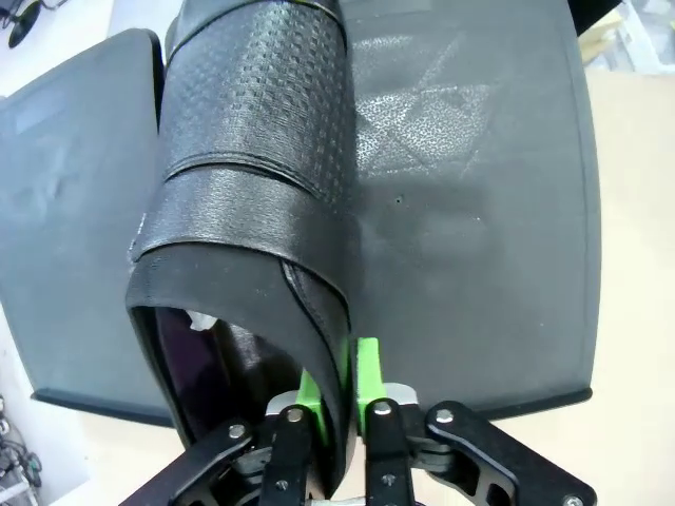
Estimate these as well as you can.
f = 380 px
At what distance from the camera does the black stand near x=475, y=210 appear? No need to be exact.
17 cm
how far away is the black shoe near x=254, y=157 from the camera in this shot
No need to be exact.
10 cm
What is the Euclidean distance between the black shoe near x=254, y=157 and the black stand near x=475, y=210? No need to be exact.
11 cm
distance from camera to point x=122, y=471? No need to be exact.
31 cm
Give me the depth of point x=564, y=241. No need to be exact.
17 cm
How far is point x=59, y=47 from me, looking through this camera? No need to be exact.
143 cm
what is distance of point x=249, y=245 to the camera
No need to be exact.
9 cm
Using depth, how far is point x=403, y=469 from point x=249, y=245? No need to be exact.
7 cm
